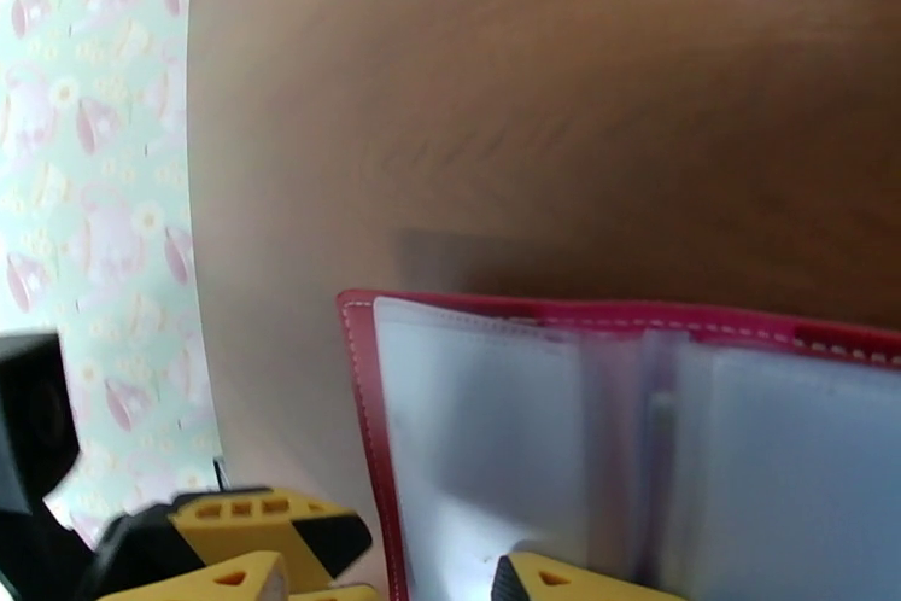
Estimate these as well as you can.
<question>Relative to the gripper, where exactly is the pocket pages @ [491, 427]: left/right, above/below, ahead/behind (centimetres)? Roughly is fine. Leave out the unit. Use signs: + is right and up and forward.</question>
<answer>[1, 2, 1]</answer>
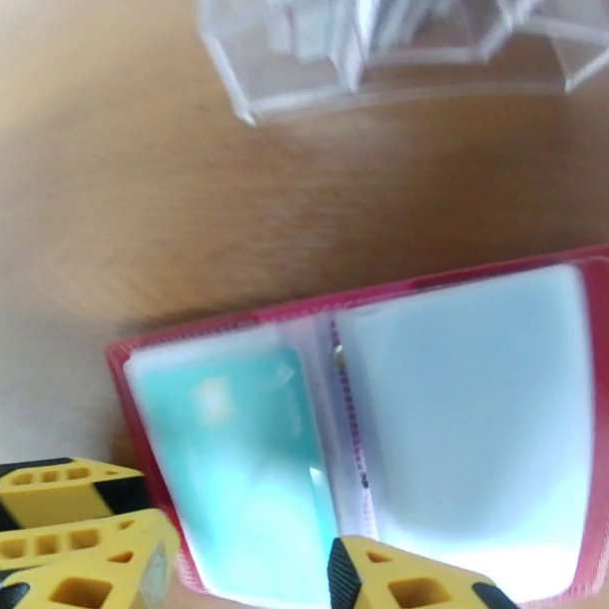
<question>Relative to the gripper, where exactly is the holder @ [392, 55]: left/right, above/below, ahead/behind (centimetres)? Roughly is fine. Leave out the unit. Count right and up and forward as positive.</question>
<answer>[3, 11, 6]</answer>
